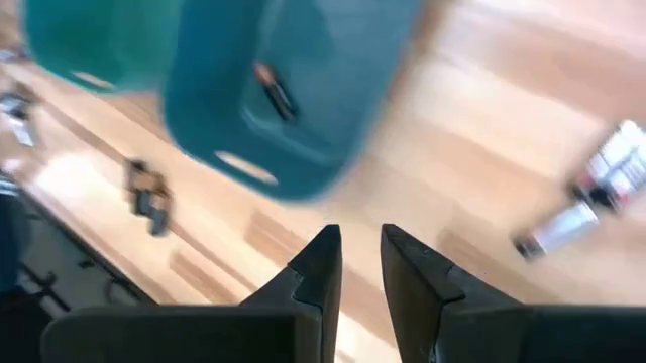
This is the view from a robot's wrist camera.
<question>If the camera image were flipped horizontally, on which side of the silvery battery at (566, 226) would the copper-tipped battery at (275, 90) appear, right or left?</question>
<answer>Right.</answer>
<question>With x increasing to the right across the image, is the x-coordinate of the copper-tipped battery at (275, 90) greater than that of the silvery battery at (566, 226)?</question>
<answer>No.</answer>
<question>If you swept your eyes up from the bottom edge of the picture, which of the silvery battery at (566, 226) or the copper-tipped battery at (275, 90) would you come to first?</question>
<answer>The silvery battery.</answer>
